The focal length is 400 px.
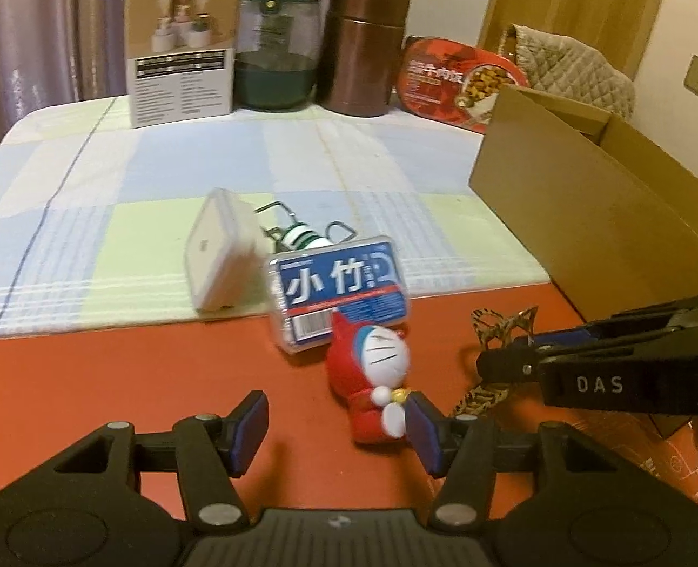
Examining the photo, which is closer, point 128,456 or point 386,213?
point 128,456

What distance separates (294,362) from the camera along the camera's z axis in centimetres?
23.7

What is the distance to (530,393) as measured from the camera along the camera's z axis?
0.246 meters

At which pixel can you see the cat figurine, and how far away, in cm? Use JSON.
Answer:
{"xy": [376, 374], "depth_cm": 19.5}

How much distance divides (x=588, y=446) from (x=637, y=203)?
0.244 m

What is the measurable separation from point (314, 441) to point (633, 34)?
1.056 m

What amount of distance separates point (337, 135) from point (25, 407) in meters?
0.429

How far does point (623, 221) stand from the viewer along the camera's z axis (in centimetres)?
25.3

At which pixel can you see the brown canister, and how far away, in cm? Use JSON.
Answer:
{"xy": [366, 50], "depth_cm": 46.9}

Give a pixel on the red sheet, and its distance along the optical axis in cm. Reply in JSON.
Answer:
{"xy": [79, 379], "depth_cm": 19.7}

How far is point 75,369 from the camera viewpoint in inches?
7.90

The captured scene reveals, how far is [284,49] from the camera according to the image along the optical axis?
437mm

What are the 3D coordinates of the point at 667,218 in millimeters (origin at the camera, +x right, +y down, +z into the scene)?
(221, -48, 214)

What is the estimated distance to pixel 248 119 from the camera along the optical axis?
18.44 inches

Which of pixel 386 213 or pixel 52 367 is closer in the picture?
pixel 52 367

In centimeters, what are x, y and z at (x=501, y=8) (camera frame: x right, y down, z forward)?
(26.8, -48.6, 55.2)

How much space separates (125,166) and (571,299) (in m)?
0.449

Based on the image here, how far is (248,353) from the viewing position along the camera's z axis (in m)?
0.235

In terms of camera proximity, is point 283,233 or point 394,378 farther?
point 283,233

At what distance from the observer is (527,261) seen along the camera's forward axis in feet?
1.157
